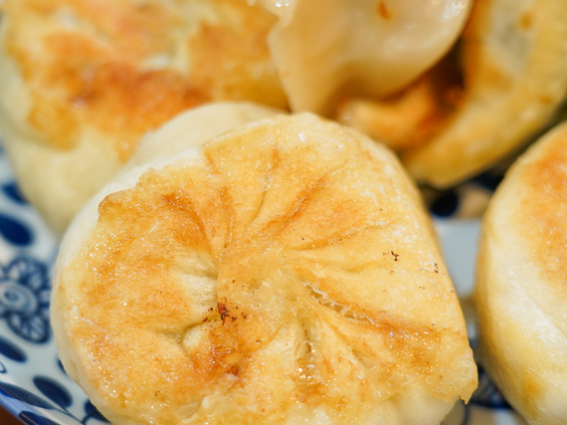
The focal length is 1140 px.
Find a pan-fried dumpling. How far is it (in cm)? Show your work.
Pixel: (262, 303)
Endpoints: (55, 284), (463, 324)
Size in pixels = √((463 - 55)² + (324 - 284)²) = 410 px
Real size ≈ 6.2 cm
Depth = focal length · real size / size in pixels = 1140 · 6.2 / 410 = 17.2 cm
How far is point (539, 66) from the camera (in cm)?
20.0
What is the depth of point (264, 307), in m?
0.17
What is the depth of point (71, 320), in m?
0.17
